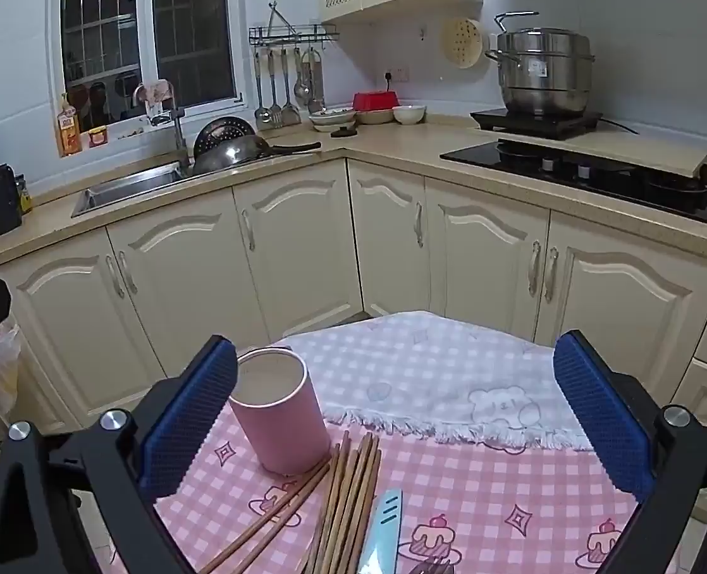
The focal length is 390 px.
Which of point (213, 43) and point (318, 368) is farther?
point (213, 43)

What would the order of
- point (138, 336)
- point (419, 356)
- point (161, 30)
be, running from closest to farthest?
point (419, 356)
point (138, 336)
point (161, 30)

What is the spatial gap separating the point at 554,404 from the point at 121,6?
1.986 m

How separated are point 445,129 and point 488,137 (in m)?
0.263

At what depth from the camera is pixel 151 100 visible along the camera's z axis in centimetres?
120.4

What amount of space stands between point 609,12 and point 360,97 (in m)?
1.217

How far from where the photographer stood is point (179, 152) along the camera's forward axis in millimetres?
1407

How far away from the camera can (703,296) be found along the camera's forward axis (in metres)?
0.508

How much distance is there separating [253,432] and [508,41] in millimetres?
1058

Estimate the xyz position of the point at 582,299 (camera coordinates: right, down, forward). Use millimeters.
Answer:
(505, 44, 765)

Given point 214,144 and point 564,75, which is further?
point 214,144

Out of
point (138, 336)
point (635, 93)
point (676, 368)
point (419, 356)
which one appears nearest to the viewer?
point (419, 356)

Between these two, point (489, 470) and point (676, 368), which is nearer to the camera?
point (489, 470)

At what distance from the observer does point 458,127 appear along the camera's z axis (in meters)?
1.503

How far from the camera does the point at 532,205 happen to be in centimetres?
78.8

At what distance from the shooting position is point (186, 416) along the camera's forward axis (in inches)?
3.48

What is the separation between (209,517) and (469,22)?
65.57 inches

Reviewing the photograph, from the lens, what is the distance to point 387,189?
48.07 inches

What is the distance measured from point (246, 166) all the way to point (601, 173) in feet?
3.458

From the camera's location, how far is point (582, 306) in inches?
30.36

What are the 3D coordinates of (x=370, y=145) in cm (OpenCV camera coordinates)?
(5.5, -50.6, 133.4)

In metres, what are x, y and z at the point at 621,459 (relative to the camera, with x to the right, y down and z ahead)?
(0.059, 0.043, 0.068)

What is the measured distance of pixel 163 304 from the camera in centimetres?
118.8
